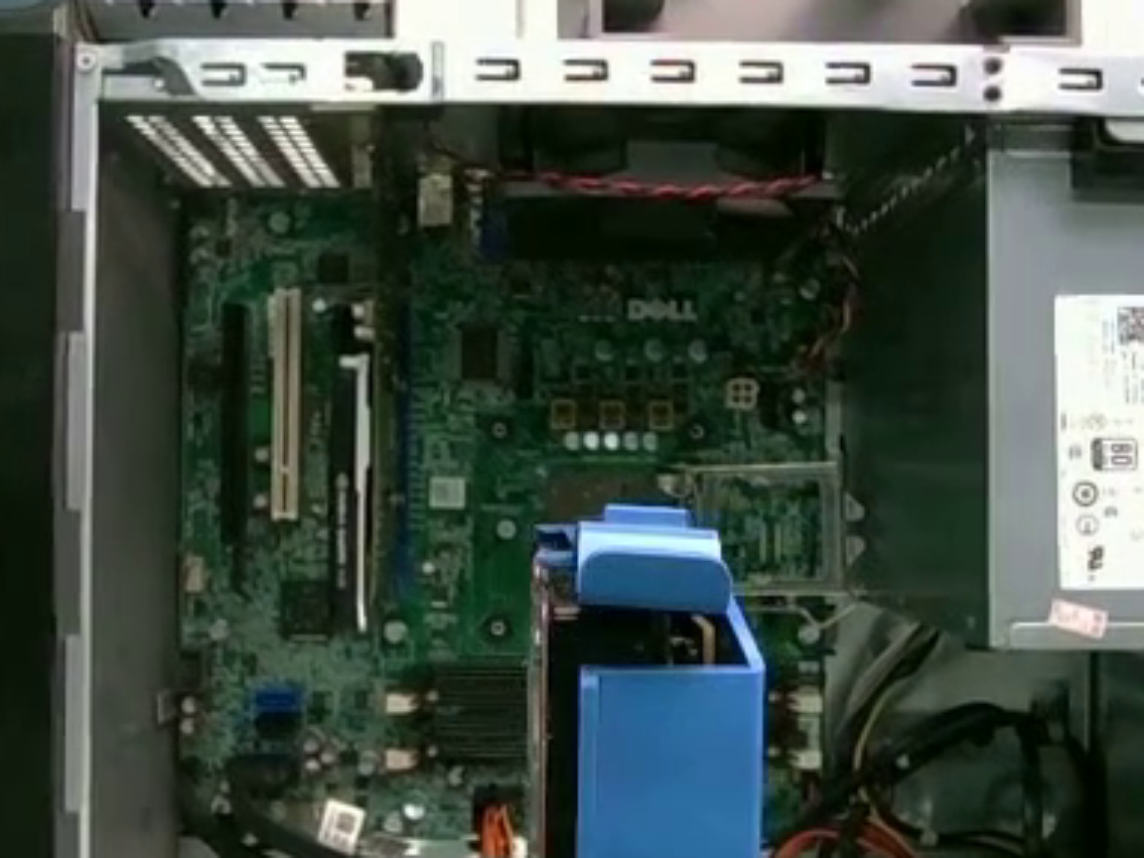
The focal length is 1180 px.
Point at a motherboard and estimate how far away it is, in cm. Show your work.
Pixel: (430, 373)
Edge pixels: (183, 503), (841, 503)
Span in pixels = 841 - 183 = 658 px
Actual span ≈ 24.5 cm
Depth = focal length * actual span / span in pixels = 1180 * 24.5 / 658 = 43.9 cm
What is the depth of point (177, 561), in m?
0.44
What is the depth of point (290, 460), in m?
0.43
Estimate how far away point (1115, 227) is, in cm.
31.1
